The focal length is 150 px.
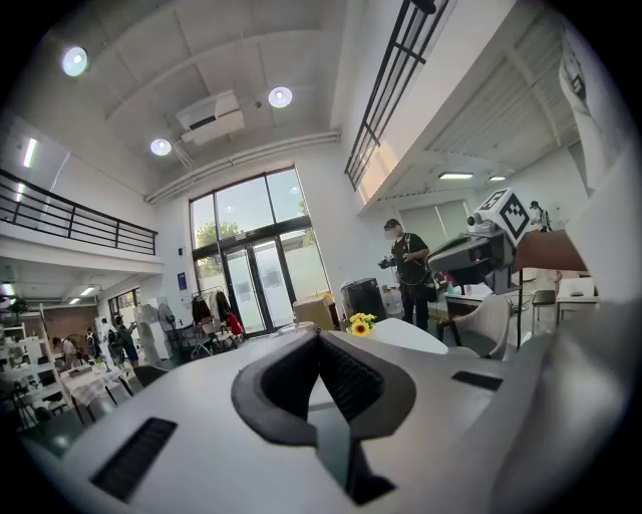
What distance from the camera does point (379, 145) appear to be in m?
2.215

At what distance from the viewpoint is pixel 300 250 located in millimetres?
3912

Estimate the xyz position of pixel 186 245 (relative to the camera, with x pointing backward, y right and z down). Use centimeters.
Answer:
(-345.9, -366.6, -33.9)

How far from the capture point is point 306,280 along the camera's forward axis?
3814 millimetres

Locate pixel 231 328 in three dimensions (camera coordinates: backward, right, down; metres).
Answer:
(-3.158, -2.061, 1.710)

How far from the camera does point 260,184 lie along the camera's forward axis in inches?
161.61

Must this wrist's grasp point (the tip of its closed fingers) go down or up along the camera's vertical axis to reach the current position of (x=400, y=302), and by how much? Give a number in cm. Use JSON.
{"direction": "down", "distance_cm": 87.0}

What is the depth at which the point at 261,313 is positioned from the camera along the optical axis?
11.975 ft

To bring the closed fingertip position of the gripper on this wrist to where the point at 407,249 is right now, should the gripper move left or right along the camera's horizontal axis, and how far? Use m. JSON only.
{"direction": "right", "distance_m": 1.169}

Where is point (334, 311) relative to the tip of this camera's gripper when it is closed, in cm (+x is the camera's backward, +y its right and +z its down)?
(-303.3, 36.3, 111.4)

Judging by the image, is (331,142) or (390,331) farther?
(331,142)

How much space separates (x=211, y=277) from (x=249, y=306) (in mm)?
1379

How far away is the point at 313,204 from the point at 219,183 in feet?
9.818

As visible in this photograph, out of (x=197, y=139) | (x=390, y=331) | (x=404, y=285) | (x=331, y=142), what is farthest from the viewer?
(x=331, y=142)

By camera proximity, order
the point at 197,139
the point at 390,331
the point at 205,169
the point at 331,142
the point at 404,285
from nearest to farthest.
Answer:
the point at 390,331, the point at 404,285, the point at 197,139, the point at 205,169, the point at 331,142

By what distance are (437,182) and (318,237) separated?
3.553 m

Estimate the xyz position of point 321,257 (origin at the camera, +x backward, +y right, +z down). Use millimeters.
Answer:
(-3687, 102, -1)

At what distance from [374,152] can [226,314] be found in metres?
4.781

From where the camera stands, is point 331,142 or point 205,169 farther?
point 331,142

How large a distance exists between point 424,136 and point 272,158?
4.004 metres

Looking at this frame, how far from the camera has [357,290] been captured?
2.693m

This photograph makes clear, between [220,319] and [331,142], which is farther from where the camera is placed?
[331,142]

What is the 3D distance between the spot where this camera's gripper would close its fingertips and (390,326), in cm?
101.6

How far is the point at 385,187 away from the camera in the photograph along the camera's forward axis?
2.584 m

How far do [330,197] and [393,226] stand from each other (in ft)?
7.804

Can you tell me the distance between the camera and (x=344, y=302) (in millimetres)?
3290

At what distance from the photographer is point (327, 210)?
3.813 m
